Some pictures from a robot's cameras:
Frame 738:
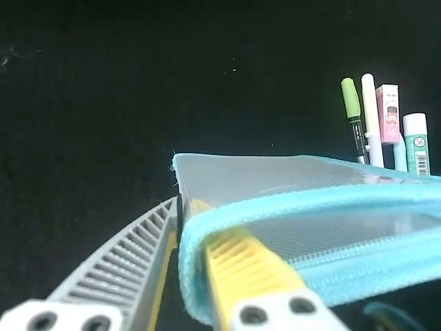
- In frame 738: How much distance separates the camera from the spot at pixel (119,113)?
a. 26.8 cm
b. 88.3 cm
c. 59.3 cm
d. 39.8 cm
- a
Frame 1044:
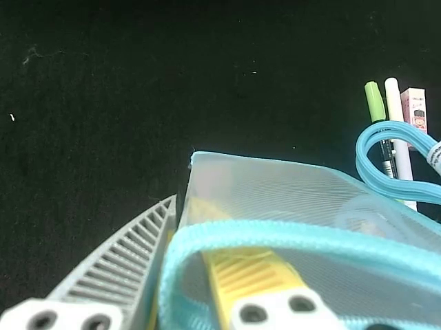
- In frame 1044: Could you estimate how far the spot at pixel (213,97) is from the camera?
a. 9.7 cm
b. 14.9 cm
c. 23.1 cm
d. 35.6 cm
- c
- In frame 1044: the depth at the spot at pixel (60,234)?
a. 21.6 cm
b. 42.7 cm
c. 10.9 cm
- a
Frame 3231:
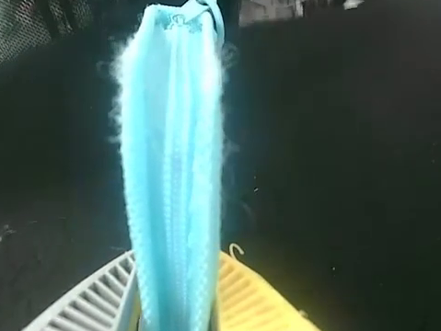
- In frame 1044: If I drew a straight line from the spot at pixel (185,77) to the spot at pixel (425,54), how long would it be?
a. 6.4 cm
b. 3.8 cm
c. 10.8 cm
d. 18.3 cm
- d
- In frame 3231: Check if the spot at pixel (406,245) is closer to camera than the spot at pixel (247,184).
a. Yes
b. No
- a
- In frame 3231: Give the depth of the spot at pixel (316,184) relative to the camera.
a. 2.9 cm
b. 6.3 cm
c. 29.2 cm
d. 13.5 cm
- c
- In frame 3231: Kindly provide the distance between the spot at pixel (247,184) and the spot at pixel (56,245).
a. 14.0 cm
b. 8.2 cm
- a
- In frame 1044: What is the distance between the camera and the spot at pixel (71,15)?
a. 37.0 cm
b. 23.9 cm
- b
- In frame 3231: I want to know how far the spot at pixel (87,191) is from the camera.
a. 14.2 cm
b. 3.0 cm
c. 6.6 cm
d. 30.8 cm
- d
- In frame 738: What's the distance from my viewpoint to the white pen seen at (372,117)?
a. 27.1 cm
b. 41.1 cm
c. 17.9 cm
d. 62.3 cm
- a
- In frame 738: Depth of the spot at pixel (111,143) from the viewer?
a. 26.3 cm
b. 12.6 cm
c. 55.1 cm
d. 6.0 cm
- a
